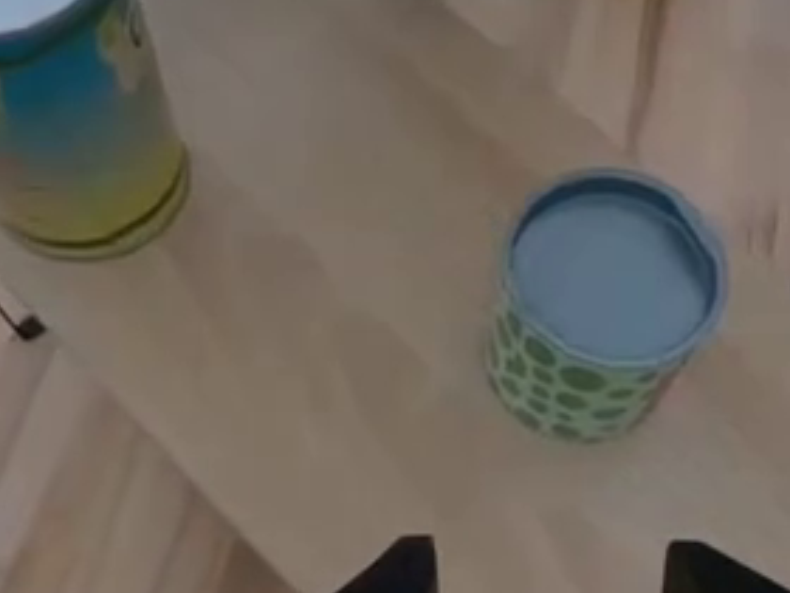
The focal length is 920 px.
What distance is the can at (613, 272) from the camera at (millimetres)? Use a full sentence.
The distance from the camera to the can at (613, 272) is 260 millimetres.
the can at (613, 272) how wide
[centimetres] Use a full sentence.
The can at (613, 272) is approximately 6.0 centimetres in width.
